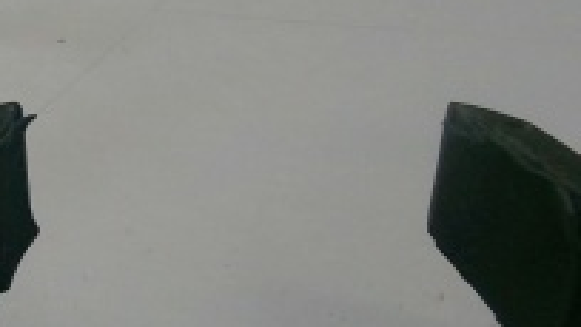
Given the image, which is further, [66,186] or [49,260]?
[66,186]

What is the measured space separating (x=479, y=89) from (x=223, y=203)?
12.7 cm

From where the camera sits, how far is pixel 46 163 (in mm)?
233

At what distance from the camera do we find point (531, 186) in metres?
0.087

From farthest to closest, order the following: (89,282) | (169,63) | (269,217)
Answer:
1. (169,63)
2. (269,217)
3. (89,282)

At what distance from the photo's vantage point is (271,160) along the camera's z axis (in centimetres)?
23.7

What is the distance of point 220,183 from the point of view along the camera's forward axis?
0.226 m

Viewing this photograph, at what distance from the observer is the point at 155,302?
0.593 feet

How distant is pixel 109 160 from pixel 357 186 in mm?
94

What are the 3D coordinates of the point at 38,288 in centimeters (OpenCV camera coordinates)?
(-7.7, 3.9, 18.3)

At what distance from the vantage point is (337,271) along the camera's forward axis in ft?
0.636

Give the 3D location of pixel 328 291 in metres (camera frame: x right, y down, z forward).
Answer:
(0.010, 0.037, 0.188)

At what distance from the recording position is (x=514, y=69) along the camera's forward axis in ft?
0.952

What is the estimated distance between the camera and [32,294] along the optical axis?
181mm

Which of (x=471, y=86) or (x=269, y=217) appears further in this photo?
(x=471, y=86)

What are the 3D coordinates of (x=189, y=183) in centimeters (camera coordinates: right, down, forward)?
(-3.7, 0.7, 22.5)

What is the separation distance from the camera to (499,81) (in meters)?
0.283

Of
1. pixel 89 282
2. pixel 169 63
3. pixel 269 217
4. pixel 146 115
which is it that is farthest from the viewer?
pixel 169 63

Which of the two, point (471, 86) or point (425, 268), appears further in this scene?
point (471, 86)

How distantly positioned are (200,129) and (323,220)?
71 mm

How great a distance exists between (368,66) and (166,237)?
0.453 feet

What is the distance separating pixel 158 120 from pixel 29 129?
0.056m

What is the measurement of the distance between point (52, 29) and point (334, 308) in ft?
0.793
